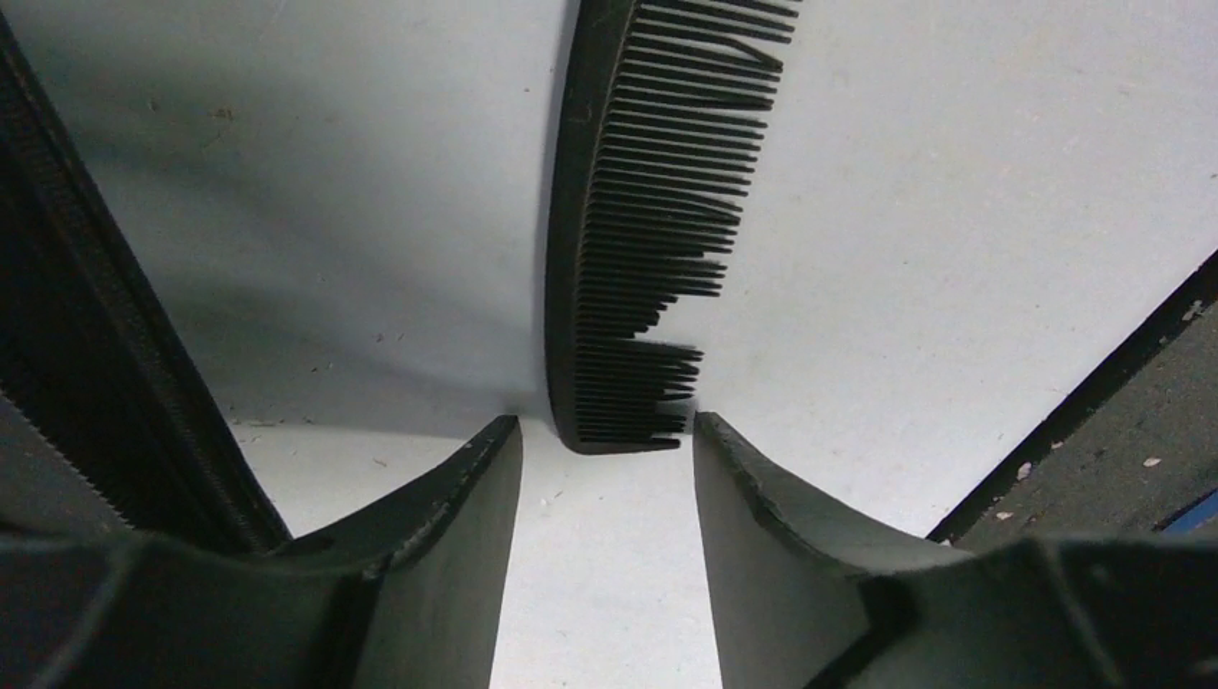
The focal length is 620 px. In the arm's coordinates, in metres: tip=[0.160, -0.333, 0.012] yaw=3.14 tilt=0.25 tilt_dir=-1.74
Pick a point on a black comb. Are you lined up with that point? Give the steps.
Black comb: at (670, 78)
Going straight down, the gripper lands at: (606, 421)
Offset right in the image: about 0.012 m
Offset up in the image: about 0.078 m
Image right, in the arm's axes = (cos(yaw), sin(yaw)) = (cos(3.14), sin(3.14)) = (-1.000, 0.002)
Image up, in the arm's axes = (-sin(yaw), cos(yaw)) = (-0.002, -1.000)
Move = offset right * image right + offset up * image up = 0.012 * (-1.000, 0.002) + 0.078 * (-0.002, -1.000) = (-0.012, -0.078) m
Goal = tip + move = (0.160, -0.333) + (-0.012, -0.078) = (0.148, -0.411) m
Distance to move = sqrt((-0.012)^2 + (-0.078)^2) = 0.079 m
Lined up (within 0.02 m)? 0.079 >= 0.02, so no
